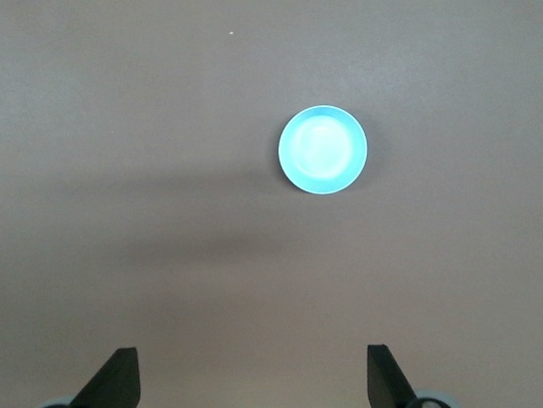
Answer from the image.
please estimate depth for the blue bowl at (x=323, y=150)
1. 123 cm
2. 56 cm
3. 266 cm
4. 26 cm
2
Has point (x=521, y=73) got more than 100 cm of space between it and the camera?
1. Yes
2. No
2
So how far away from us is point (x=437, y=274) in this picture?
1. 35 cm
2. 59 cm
2
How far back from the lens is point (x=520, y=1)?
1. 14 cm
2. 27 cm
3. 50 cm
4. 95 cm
3
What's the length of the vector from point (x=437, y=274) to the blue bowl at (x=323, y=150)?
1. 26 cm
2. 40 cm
1
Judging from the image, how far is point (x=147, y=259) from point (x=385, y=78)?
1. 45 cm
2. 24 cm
1
